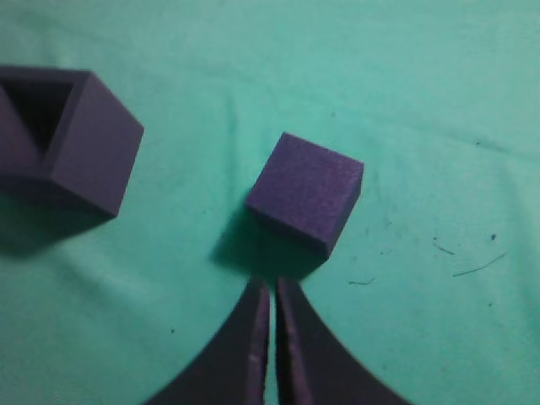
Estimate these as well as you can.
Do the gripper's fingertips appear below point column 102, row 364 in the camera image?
no
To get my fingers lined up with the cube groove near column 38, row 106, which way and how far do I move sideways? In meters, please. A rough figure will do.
left 0.16 m
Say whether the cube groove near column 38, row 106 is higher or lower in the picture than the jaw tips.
higher
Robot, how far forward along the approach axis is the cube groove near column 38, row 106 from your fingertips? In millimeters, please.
around 202 mm
